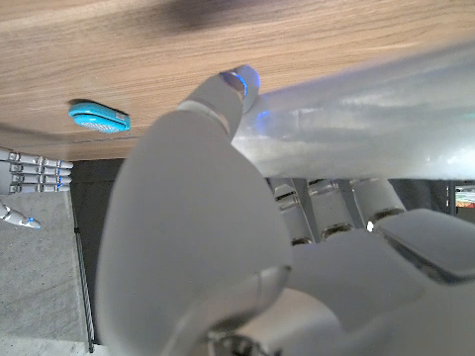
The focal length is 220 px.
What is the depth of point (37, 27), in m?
0.197
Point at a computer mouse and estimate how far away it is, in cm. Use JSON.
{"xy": [99, 118], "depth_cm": 35.7}
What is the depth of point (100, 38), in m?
0.212
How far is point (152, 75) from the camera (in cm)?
28.0
